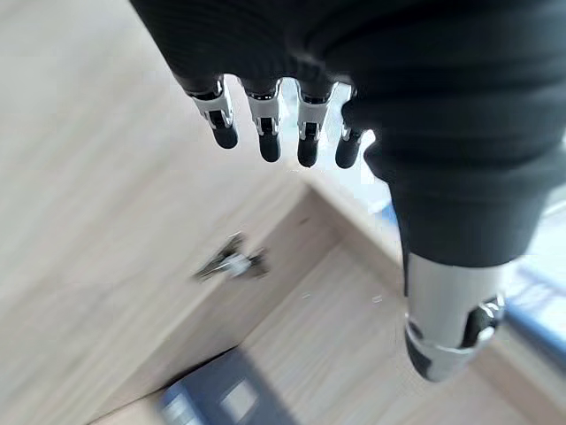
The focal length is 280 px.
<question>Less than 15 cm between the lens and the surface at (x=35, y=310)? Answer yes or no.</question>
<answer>No.</answer>
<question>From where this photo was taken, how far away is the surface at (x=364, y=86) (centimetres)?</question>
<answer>6 cm.</answer>
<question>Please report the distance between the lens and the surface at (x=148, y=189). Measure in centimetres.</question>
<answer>19 cm.</answer>
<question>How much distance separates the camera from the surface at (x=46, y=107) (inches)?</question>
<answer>5 in.</answer>
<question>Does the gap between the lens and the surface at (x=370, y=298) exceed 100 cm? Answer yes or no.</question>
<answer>No.</answer>
